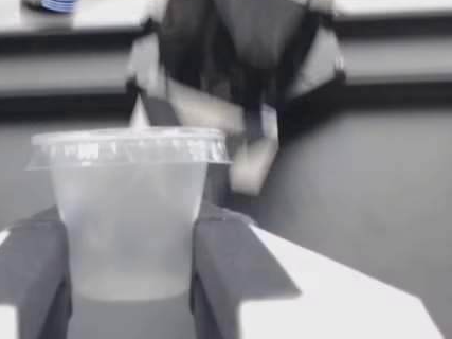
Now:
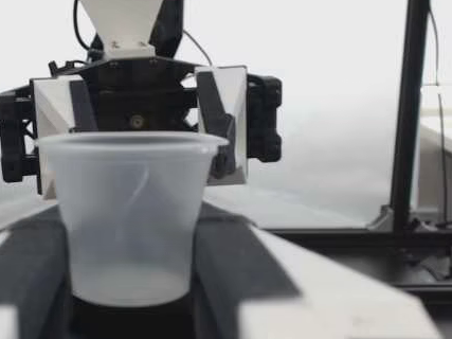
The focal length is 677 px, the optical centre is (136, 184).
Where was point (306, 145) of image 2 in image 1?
out of view
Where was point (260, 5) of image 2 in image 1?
out of view
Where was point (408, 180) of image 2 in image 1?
out of view
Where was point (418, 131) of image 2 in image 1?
out of view
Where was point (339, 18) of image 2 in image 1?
out of view
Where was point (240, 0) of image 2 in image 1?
out of view
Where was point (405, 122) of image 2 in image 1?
out of view
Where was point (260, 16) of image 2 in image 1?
out of view
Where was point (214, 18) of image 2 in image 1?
out of view
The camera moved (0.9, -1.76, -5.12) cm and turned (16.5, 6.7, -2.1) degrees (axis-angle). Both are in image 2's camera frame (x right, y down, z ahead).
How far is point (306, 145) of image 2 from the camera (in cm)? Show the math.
In image 1: out of view, so can't triangulate
Depth ~ 89.0 cm
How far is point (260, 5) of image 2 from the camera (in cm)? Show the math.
In image 1: out of view, so can't triangulate
Depth ~ 83.8 cm
